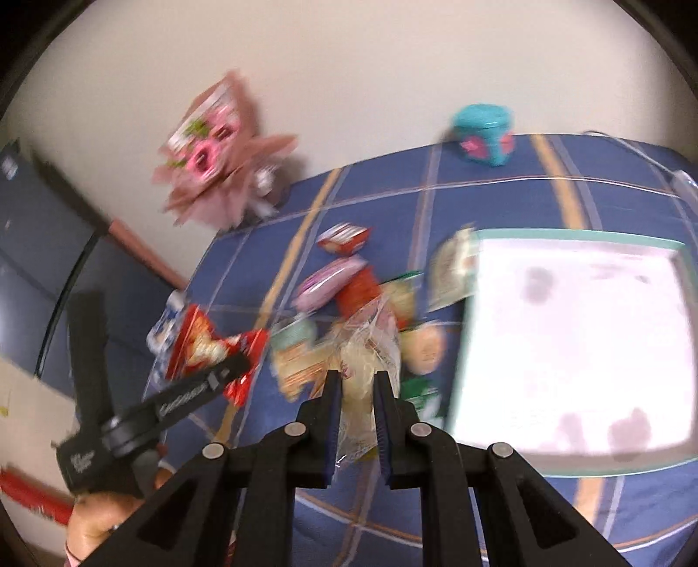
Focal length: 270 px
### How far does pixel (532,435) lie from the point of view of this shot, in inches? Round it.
Approximately 7 in.

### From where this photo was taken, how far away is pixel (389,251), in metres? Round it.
Its depth is about 0.35 m.

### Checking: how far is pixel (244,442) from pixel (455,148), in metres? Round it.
That's roughly 0.60 m.

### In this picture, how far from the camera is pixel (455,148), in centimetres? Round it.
41 cm, roughly.

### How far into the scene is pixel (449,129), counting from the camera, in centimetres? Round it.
41 cm or so.

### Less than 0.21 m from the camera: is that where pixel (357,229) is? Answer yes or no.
no

